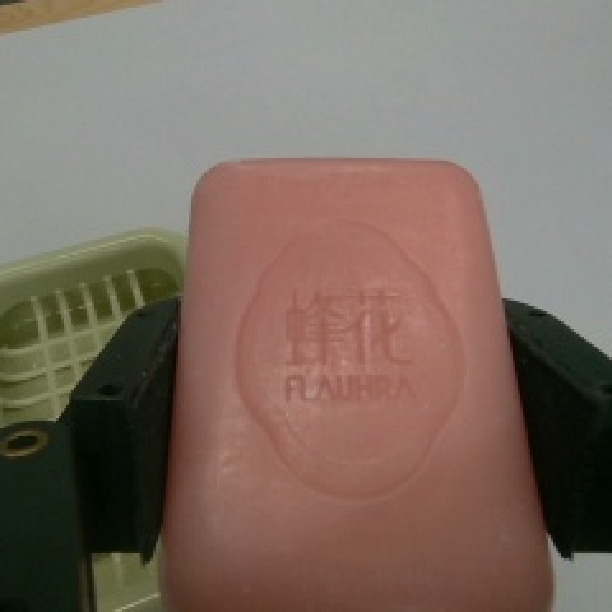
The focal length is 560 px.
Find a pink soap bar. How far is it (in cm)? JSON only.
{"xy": [353, 495], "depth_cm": 7.3}
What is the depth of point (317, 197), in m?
0.093
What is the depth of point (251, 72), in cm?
30.3
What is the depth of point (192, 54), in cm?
31.1
